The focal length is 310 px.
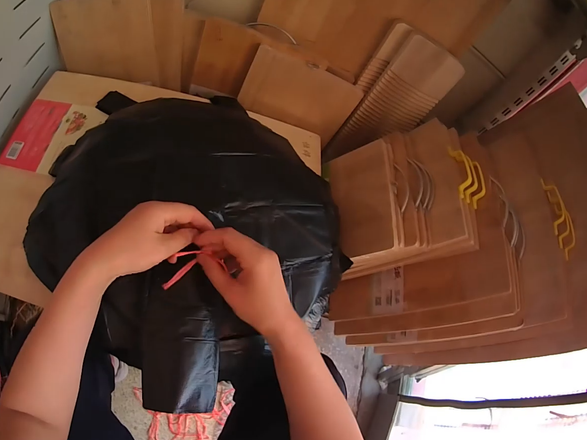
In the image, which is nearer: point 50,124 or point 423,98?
point 50,124

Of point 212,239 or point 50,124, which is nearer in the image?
point 212,239

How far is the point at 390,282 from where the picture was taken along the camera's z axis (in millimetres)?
687

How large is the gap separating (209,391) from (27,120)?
628mm

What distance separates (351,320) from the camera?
74.4 cm

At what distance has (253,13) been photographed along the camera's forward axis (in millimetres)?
582

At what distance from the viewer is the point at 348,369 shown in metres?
0.94

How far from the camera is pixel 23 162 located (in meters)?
0.41

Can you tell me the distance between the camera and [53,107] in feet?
1.55

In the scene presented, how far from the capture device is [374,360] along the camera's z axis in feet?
3.22

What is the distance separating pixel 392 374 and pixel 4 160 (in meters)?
1.29

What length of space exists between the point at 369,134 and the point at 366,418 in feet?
3.02

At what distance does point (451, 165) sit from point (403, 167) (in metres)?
0.11

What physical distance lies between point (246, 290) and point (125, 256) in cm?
12.5

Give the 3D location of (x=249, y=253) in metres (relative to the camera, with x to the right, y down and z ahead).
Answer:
(-0.044, 0.033, 0.304)

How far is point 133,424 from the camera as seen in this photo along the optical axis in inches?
24.22

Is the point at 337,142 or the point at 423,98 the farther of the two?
the point at 337,142

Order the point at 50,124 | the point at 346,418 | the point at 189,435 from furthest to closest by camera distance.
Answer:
the point at 189,435 > the point at 50,124 > the point at 346,418

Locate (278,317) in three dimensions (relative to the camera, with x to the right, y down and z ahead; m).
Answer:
(-0.014, 0.099, 0.304)

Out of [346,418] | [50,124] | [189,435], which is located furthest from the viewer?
[189,435]

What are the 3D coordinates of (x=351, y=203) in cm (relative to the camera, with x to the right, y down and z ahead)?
(12.2, -3.5, 64.2)

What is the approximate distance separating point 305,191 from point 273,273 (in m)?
0.23

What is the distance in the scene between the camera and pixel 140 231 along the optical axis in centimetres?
26.9
